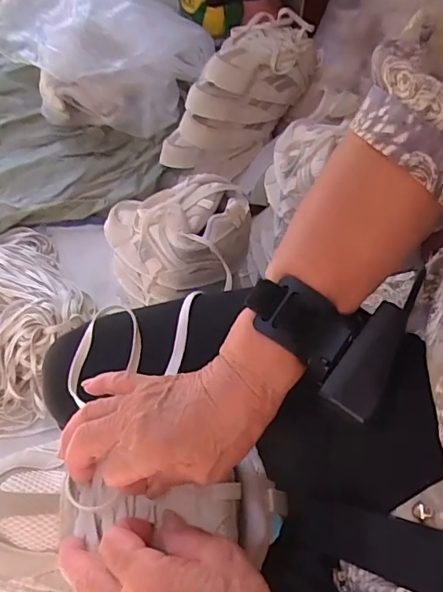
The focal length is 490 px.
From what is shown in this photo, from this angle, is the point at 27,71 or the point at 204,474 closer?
the point at 204,474

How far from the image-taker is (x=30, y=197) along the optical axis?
1006 millimetres

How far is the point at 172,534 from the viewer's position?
29.2 centimetres

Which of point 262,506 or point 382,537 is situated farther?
point 262,506

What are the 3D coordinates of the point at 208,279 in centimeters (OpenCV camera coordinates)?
(-1.4, -1.9, 56.7)

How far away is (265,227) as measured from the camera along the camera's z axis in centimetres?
81.0

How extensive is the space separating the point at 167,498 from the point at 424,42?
30.0 cm

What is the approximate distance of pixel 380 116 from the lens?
0.259 meters

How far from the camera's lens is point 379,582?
24.9cm

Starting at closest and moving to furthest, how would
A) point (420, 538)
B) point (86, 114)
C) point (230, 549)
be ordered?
1. point (420, 538)
2. point (230, 549)
3. point (86, 114)

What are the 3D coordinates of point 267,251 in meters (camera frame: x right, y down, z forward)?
(0.074, -0.071, 0.801)

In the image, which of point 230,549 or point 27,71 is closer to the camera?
point 230,549

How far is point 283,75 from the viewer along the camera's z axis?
0.825 meters

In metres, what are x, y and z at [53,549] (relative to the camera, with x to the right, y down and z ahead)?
(-0.110, 0.166, 0.314)

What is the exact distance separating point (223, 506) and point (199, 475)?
0.168 ft

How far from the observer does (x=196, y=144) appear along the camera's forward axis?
0.822 metres

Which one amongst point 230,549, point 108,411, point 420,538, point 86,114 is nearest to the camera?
point 420,538

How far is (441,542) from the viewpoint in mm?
231

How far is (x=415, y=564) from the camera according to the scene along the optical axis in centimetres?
23.5

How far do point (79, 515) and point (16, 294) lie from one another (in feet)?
1.972

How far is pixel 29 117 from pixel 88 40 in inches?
9.78

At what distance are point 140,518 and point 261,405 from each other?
11.6 centimetres

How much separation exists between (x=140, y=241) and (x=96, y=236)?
389 mm
